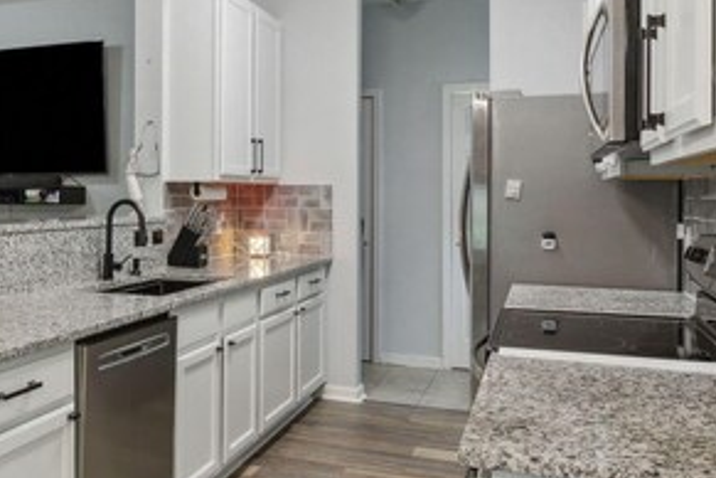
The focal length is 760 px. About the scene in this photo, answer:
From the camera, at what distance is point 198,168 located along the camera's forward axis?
374 centimetres

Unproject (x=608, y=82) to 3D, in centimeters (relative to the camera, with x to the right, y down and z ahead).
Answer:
(48, -31, 160)

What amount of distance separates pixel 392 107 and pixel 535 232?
2493 mm

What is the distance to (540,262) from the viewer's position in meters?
3.15

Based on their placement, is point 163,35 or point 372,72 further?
point 372,72

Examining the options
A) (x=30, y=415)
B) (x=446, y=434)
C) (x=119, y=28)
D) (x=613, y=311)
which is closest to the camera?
(x=30, y=415)

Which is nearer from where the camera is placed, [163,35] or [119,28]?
[163,35]

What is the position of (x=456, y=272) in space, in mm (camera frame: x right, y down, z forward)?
(621, 213, 5305)

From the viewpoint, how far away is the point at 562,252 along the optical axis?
3144mm

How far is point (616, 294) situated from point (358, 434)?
1569 mm

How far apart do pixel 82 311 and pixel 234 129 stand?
6.00 ft

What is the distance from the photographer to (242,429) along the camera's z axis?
3246mm

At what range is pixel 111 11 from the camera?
16.6 ft

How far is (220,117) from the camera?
12.2 feet

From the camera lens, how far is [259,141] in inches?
165

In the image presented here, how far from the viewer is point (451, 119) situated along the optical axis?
5.31 metres

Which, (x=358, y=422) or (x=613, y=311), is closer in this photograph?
(x=613, y=311)

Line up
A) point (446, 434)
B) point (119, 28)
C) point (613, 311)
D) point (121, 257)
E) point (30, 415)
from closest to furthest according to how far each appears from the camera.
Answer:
point (30, 415)
point (613, 311)
point (121, 257)
point (446, 434)
point (119, 28)

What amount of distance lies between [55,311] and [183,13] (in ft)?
6.44

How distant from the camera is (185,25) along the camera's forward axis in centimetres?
367

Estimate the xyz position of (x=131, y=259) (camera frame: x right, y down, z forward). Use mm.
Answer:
(-1025, 94, 3313)

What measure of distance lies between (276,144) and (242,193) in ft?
1.39

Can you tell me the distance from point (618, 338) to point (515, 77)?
7.70ft
